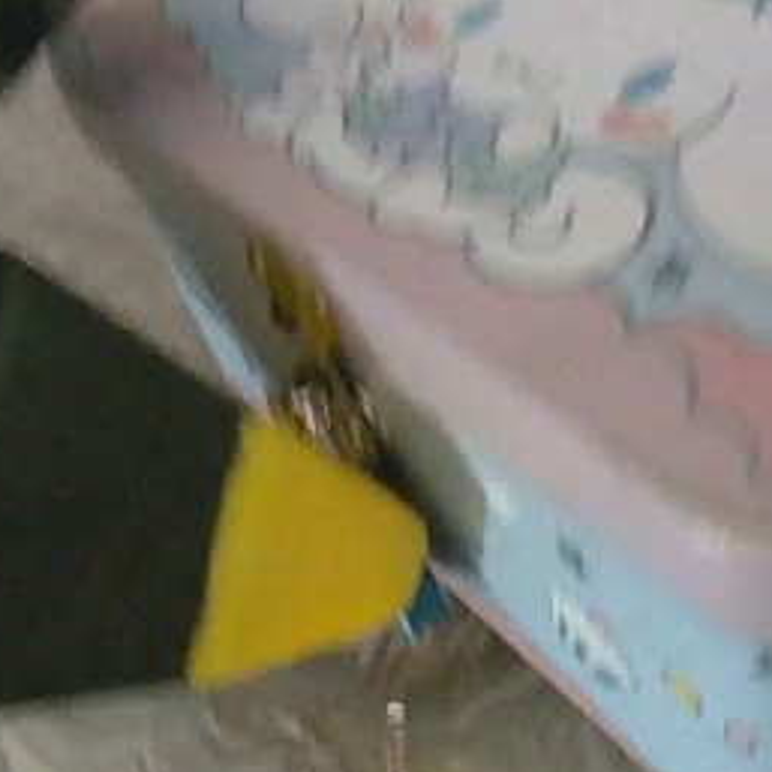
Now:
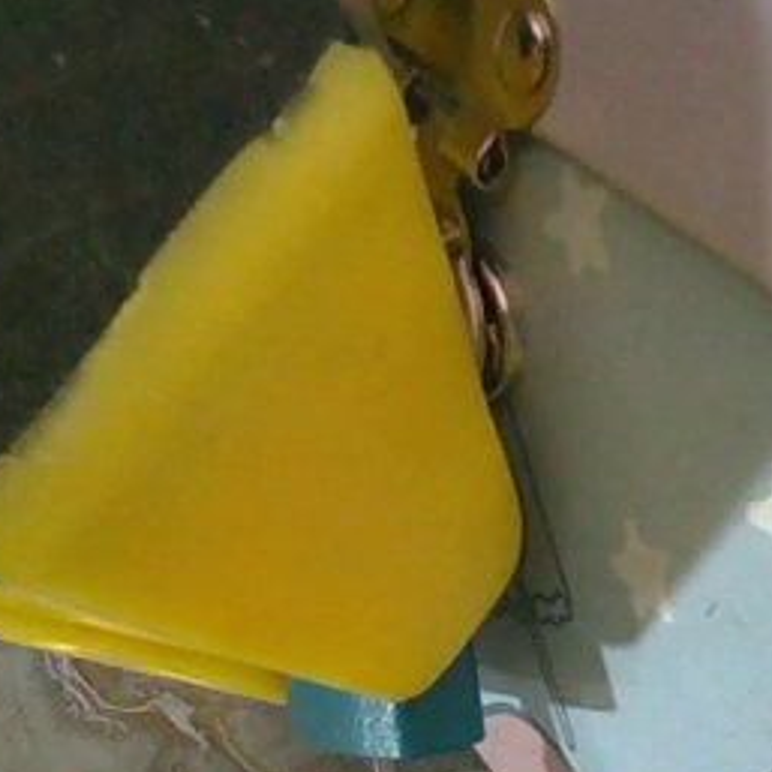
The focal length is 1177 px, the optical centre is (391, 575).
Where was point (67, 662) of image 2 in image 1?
[211, 717]
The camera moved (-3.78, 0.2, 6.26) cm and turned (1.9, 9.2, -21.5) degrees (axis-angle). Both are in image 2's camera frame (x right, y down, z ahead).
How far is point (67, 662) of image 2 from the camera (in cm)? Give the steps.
Match in image 1: (211, 717)
Lens distortion: small
With the camera's turn undone = (211, 717) rotated by (-1.9, -9.2, 21.5) degrees = (-35, 647)
Shift in x = -35 - 67 = -102 px
Pixels from centre = -35 - 391 = -426 px
Depth = (focal length × move right - pixels from centre × move ahead) / shift = (1177 × (-3.78) - (-426) × 6.26) / (-102) = (-4449.06 - (-2666.76)) / (-102) = -1782.3 / (-102) = 17.5 cm
